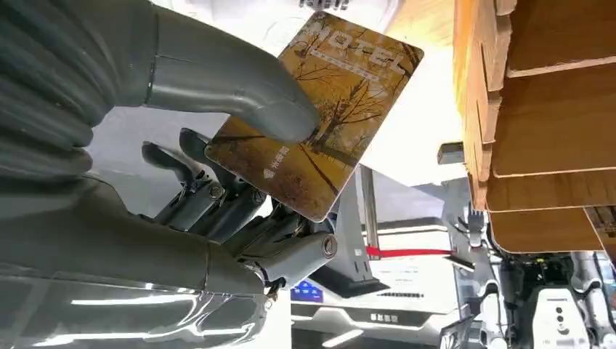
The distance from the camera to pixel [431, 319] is 6.4 m.
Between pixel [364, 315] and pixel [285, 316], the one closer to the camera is pixel [285, 316].
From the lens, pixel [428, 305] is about 6.5 m away.
